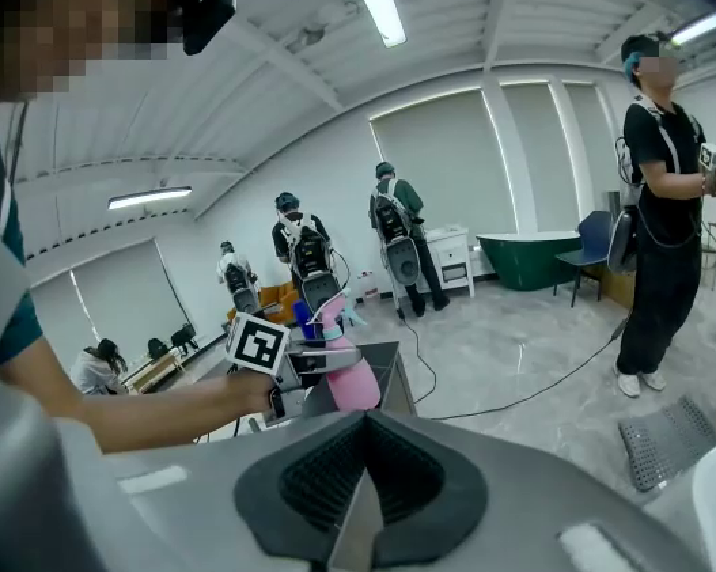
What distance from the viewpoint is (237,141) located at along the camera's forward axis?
232.1 cm

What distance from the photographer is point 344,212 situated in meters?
2.856

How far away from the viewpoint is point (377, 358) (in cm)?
50.6

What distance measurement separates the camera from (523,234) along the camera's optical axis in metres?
2.057

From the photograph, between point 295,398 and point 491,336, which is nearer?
point 295,398

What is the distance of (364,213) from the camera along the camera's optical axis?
2.781 m

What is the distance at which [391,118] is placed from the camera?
2326 millimetres

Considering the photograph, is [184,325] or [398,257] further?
[184,325]

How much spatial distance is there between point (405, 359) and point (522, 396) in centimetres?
87.8

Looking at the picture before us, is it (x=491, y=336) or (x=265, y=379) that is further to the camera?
(x=491, y=336)

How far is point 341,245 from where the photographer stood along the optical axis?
9.897 ft

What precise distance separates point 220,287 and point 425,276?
13.703 feet

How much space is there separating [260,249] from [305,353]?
3684 mm

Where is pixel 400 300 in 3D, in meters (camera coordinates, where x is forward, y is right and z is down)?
(2.650, 0.553, 0.193)

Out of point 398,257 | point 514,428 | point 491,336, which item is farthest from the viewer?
point 398,257

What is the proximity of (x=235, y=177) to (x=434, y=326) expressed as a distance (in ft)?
12.298

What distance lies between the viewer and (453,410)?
0.959 m

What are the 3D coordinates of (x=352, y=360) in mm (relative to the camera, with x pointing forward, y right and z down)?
(299, -9, 114)

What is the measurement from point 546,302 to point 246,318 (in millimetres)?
2322

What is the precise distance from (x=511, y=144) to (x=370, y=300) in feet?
8.985

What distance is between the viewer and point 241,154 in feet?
8.769

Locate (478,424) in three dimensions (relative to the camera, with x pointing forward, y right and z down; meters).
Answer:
(0.818, 0.625, 0.706)

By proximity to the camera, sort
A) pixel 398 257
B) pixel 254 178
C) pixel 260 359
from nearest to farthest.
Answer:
pixel 260 359 → pixel 398 257 → pixel 254 178
